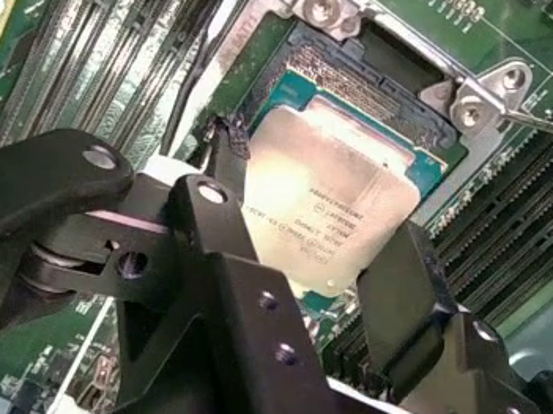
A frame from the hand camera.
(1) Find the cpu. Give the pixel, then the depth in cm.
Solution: x=341, y=197, 15.2 cm
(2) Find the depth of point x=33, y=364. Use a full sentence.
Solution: The camera is separated from point x=33, y=364 by 21.5 cm.
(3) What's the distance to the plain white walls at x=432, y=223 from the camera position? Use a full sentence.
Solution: I can't find the plain white walls in this picture.
